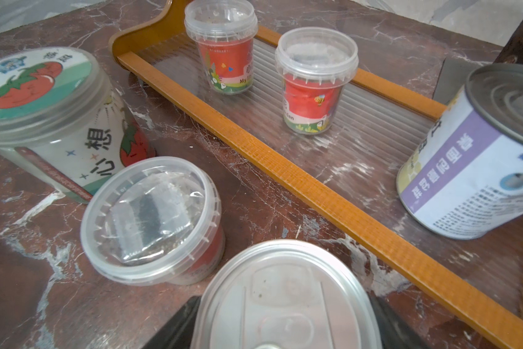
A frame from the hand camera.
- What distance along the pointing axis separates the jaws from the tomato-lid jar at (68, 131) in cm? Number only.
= 7.3
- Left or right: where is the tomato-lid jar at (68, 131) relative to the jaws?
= left
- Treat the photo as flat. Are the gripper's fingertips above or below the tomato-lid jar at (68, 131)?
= below
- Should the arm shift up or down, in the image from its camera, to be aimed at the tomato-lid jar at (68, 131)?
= up
